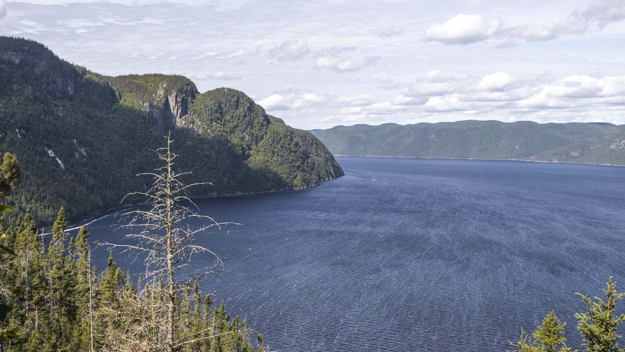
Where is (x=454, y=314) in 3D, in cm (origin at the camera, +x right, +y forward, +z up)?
(2175, 7674, -2117)

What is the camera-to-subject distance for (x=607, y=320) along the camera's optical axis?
24643 millimetres

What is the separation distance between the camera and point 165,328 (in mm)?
11641

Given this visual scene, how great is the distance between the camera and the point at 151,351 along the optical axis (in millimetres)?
11509

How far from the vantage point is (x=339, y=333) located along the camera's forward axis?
237ft

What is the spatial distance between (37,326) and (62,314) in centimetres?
682

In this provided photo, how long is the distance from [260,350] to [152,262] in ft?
160

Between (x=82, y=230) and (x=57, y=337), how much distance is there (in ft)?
82.3

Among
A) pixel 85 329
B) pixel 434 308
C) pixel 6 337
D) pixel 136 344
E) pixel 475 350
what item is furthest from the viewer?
pixel 434 308

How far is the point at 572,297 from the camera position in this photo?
7978 centimetres

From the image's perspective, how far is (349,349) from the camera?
6697 centimetres

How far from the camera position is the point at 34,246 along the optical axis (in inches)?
2514

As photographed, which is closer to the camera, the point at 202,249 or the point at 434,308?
the point at 202,249

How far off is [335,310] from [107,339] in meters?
69.3

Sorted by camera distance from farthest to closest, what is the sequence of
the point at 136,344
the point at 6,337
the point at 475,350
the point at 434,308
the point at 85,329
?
the point at 434,308 → the point at 475,350 → the point at 85,329 → the point at 136,344 → the point at 6,337

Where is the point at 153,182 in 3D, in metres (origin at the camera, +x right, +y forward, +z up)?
(-4.24, 13.21, -0.17)

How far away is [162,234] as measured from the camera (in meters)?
13.6

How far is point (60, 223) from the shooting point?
74720 mm

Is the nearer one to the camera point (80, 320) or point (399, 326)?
point (80, 320)

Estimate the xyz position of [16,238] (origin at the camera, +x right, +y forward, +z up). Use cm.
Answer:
(-3615, 6025, -757)

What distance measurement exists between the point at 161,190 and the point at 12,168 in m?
43.5

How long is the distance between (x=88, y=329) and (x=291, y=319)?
31.2m

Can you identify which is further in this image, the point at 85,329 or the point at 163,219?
the point at 85,329
